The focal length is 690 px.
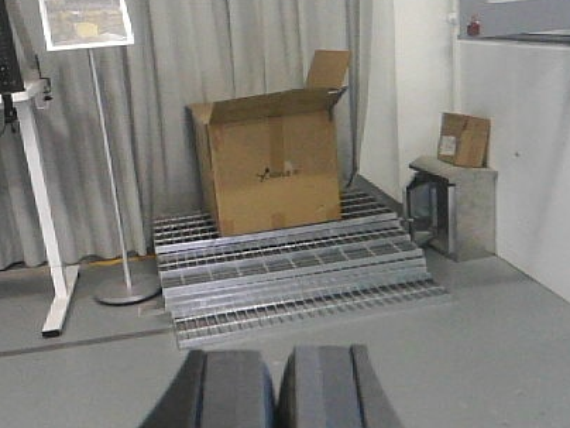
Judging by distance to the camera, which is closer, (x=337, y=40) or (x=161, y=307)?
(x=161, y=307)

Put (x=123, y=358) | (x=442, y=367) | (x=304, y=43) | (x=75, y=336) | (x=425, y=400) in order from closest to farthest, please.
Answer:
(x=425, y=400)
(x=442, y=367)
(x=123, y=358)
(x=75, y=336)
(x=304, y=43)

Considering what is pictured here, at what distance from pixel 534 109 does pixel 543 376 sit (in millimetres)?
952

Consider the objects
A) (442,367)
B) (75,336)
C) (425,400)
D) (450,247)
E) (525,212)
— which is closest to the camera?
(425,400)

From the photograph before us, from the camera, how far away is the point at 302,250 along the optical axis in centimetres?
261.6

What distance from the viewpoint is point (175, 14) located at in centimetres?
298.7

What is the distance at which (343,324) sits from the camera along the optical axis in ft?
7.719

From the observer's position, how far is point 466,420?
1.767 m

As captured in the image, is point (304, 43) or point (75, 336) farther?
point (304, 43)

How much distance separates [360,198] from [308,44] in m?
0.715

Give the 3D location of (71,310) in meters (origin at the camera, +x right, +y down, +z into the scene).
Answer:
(-0.808, 0.363, 2.628)

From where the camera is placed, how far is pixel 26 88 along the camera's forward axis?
7.415ft

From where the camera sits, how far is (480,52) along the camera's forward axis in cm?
276.6

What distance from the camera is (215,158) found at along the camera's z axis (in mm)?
2543

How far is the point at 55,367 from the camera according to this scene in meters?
2.203

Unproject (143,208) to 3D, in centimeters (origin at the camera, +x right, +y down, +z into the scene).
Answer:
(-63.1, -2.5, 309.2)

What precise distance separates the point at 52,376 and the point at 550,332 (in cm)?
154.8

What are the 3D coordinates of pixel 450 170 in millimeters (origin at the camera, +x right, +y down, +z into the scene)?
(658, -174, 2779)

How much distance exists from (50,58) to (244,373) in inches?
118.52

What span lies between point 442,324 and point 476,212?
25.84 inches

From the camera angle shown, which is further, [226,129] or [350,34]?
[350,34]

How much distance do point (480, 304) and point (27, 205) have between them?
74.98 inches

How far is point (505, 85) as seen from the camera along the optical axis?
2.595 m
